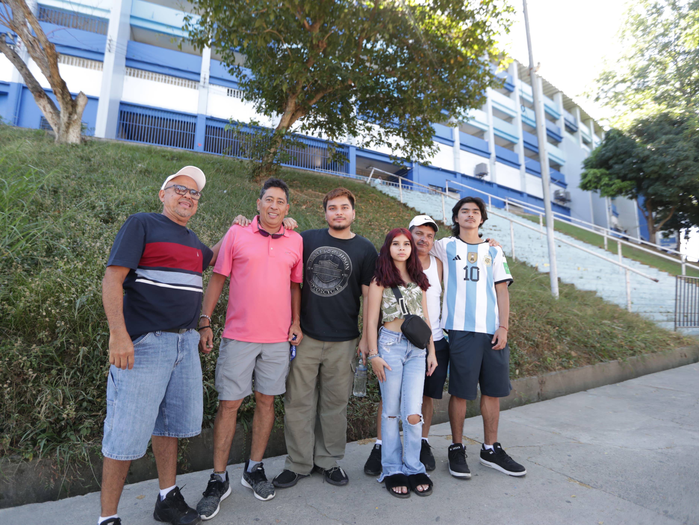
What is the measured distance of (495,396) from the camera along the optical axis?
3.01 metres

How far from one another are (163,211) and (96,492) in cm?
187

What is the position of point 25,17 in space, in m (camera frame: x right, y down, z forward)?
(-6.77, -5.11, 7.95)

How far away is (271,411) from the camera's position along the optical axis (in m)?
2.72

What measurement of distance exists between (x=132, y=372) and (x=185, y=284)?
538 millimetres

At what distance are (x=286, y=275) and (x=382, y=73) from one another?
31.5 feet

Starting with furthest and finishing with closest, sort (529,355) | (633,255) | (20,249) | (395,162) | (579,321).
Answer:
(633,255), (395,162), (579,321), (529,355), (20,249)

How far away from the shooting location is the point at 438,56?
32.8ft

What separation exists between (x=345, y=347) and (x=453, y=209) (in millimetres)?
1590

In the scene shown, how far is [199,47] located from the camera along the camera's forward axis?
9689 mm

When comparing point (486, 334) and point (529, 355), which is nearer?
point (486, 334)

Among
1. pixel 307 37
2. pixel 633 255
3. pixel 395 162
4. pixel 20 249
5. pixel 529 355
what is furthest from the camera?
pixel 633 255

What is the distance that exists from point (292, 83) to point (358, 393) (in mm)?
8741

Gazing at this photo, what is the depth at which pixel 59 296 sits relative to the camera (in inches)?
124

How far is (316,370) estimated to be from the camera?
2827 millimetres

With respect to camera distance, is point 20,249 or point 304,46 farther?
point 304,46

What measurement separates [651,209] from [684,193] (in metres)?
1.72

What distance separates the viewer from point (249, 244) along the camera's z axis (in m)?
2.68

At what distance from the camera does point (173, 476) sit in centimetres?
224

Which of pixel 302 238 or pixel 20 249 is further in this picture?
pixel 20 249

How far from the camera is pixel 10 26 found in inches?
308

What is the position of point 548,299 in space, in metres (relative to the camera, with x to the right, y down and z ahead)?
(3.60, 0.66, 7.31)

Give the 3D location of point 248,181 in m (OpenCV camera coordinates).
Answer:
(-2.69, -2.15, 10.39)
